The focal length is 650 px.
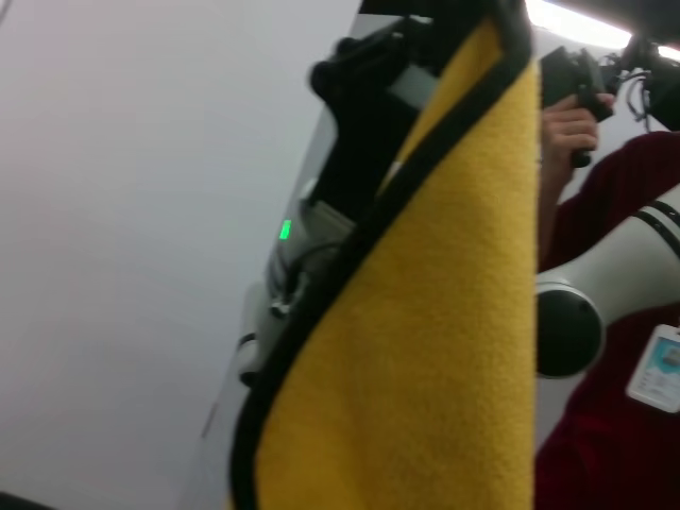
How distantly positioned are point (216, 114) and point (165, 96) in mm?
62

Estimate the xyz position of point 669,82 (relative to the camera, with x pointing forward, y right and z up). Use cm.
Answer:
(110.7, 57.0, 29.9)

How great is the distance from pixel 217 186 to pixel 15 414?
1.112 feet

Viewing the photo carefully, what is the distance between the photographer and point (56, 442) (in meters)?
0.721

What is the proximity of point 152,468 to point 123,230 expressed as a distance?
273 millimetres

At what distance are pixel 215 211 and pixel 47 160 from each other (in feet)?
0.642

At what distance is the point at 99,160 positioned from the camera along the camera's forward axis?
2.485 feet

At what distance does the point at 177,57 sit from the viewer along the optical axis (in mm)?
785

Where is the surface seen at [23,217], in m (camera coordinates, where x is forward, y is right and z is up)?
(0.737, -0.349, 0.047)

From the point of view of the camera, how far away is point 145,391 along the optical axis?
0.743m

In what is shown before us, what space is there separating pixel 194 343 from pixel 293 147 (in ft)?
0.880

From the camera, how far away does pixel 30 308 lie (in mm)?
730

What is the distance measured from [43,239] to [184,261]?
15.7 cm

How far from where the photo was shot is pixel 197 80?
787mm

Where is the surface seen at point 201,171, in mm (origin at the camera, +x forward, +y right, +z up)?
(779, -158, 105)

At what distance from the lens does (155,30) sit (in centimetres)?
78.3

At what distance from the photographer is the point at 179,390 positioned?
2.460 ft

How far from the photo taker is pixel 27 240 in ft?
2.415
